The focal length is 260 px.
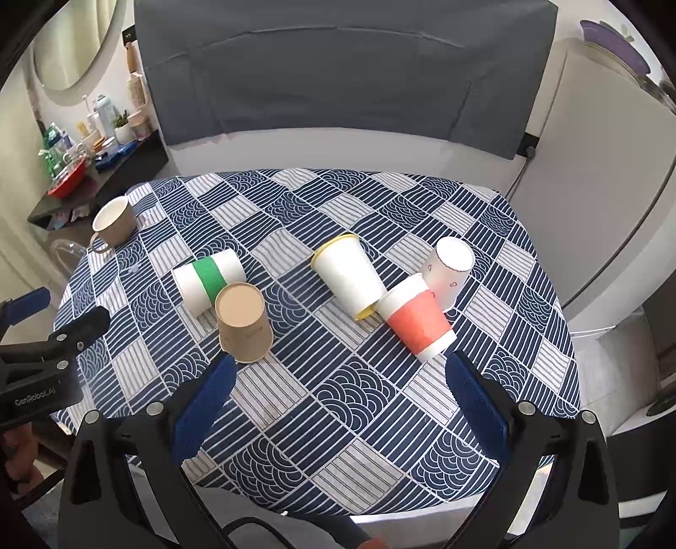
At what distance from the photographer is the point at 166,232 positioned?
16.32 inches

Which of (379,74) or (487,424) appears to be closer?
(487,424)

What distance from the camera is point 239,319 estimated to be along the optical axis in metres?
0.232

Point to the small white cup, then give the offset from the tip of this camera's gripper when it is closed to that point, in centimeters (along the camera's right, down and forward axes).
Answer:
(449, 270), offset (12.8, -4.6, 15.0)

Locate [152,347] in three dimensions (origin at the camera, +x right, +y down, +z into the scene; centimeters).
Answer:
(-26.1, 9.8, 28.9)

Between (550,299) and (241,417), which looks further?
(550,299)

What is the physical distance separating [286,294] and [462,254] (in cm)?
23.6

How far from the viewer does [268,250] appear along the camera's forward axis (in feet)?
1.261

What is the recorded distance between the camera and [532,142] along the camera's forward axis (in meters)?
0.576

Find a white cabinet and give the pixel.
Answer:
(600, 190)

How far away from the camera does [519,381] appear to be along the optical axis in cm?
27.9

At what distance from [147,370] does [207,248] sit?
22.1cm

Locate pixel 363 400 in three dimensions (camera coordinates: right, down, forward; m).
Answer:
(0.030, 0.140, 0.273)

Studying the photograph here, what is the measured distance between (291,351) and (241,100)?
66.8cm

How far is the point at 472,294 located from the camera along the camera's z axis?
36.0cm

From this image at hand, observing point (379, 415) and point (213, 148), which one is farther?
point (213, 148)

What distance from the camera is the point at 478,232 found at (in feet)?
1.441

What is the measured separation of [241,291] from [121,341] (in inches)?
9.99

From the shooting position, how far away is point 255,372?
286 mm
